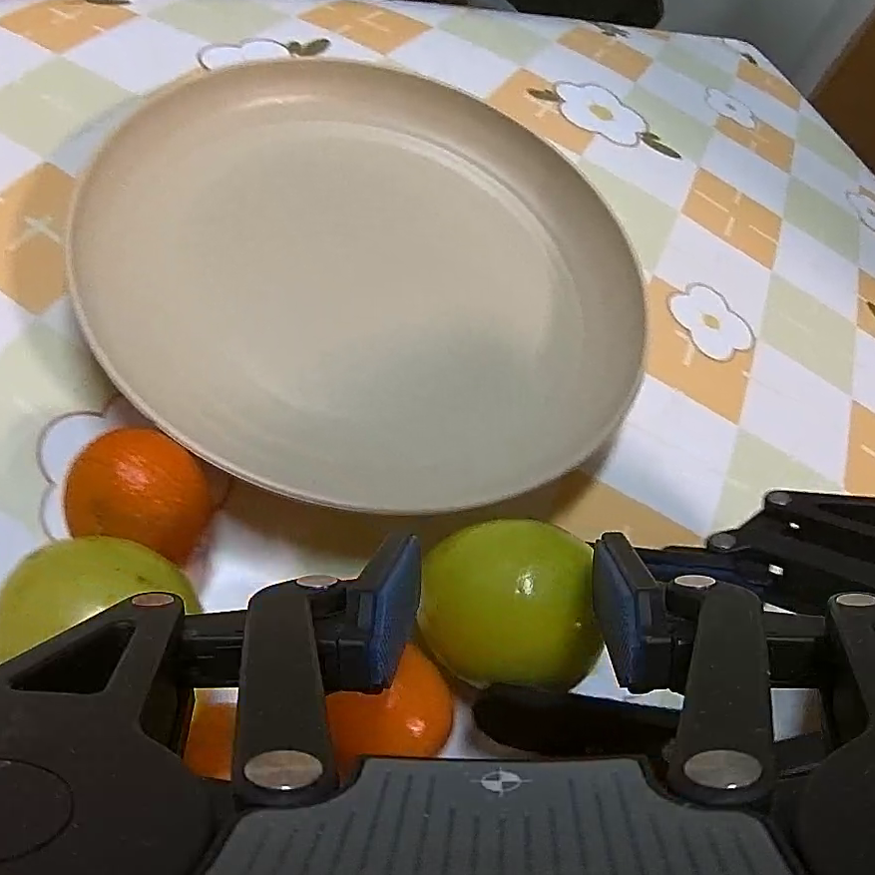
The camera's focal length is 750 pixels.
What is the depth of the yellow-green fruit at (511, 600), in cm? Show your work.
Physical span ≈ 3.7 cm
Edges: (507, 683), (516, 519)
Span in the image = √((516 − 507)² + (683 − 519)²) = 164 px
Depth = focal length × physical span ÷ span in the image = 750 × 3.7 ÷ 164 = 16.9 cm
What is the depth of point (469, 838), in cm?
5.2
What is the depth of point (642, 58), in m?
0.453
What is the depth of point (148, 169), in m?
0.226
